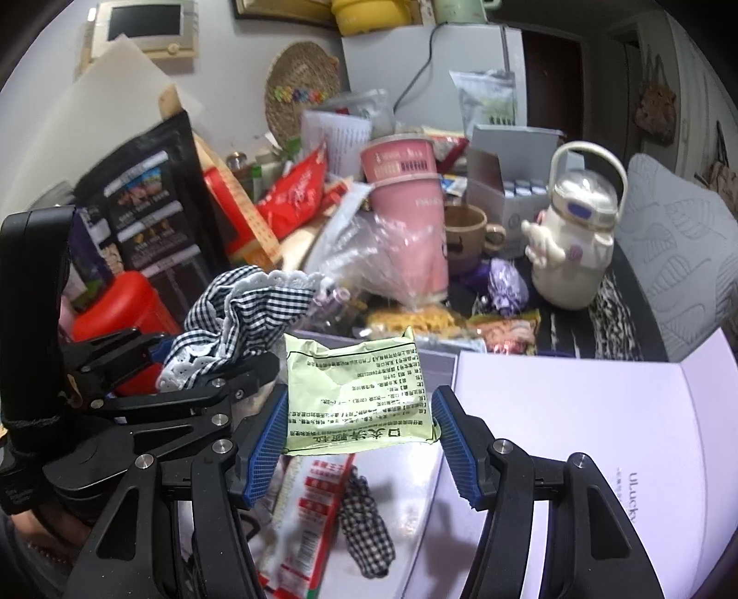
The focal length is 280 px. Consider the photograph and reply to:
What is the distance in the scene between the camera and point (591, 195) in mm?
196

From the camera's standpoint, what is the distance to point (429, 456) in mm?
203

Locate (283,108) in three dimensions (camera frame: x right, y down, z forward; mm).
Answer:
(-136, -352, 378)

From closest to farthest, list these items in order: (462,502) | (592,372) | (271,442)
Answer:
(271,442) < (462,502) < (592,372)

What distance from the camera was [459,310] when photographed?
1.053 feet

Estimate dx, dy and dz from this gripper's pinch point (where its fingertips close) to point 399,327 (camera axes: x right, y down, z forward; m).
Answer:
(0.030, -0.025, 0.112)

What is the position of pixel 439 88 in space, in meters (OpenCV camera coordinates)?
(0.205, -0.612, 0.567)

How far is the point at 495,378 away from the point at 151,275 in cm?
33.2

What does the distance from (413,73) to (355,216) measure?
66.0 centimetres

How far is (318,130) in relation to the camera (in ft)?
1.125

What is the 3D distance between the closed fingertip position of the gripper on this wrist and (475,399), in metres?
0.089

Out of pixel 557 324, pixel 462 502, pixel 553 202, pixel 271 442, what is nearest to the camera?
pixel 271 442

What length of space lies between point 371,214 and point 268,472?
0.235 metres

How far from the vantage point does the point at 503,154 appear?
32.8 cm

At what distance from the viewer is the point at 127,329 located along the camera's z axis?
14.5 cm

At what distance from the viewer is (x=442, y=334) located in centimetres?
22.7

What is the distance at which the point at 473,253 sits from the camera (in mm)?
332

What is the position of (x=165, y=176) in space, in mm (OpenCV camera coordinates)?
(-186, -129, 195)

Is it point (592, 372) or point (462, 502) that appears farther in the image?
point (592, 372)

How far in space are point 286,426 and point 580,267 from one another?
30.8 centimetres

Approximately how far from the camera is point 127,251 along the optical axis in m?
0.215

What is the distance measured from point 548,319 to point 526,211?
0.494ft

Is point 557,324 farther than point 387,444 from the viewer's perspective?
Yes

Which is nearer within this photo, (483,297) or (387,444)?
(387,444)

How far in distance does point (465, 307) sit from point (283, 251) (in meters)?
0.220

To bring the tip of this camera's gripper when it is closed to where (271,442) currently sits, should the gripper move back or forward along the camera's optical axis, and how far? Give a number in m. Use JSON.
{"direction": "back", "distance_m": 0.043}

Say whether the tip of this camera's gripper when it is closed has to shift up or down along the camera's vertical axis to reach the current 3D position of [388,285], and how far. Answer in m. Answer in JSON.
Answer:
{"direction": "up", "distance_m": 0.062}
